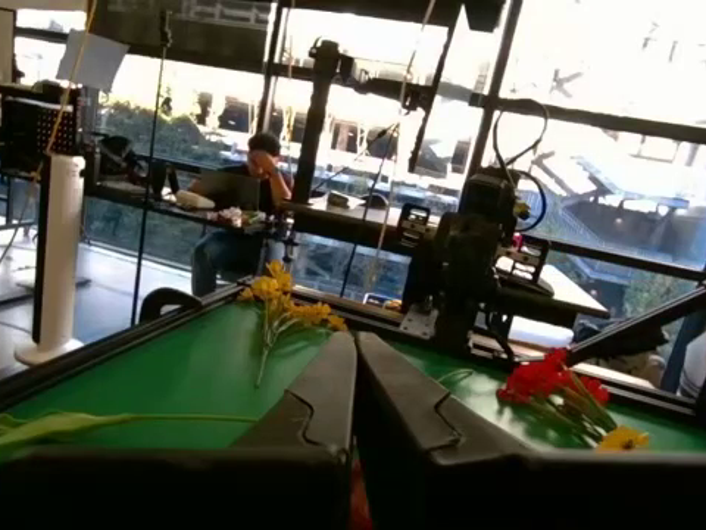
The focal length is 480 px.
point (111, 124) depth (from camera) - 343.7 centimeters
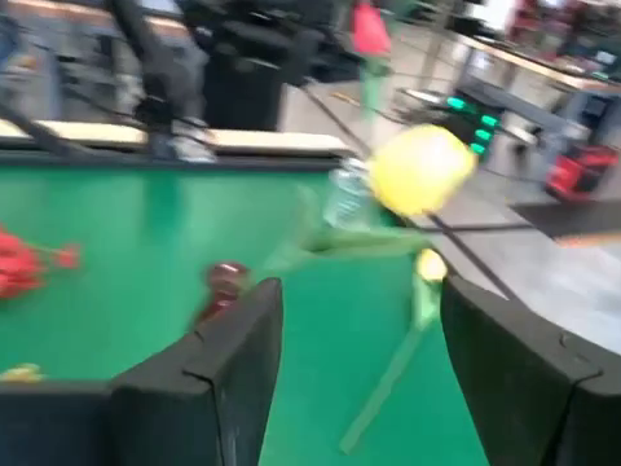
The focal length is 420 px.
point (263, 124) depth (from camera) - 275.9 centimeters
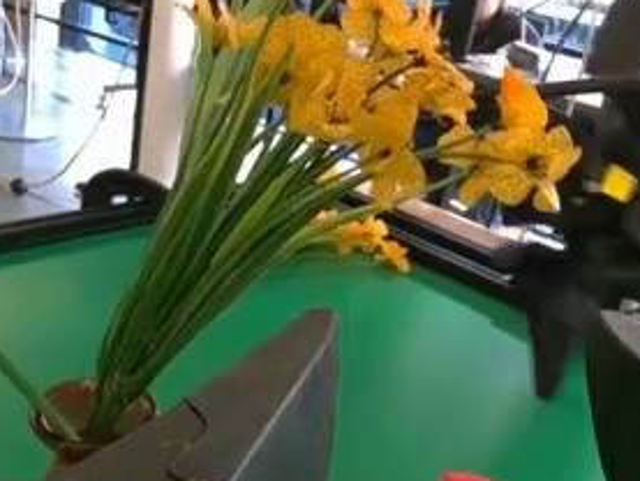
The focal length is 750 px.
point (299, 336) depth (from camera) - 10.2 centimeters
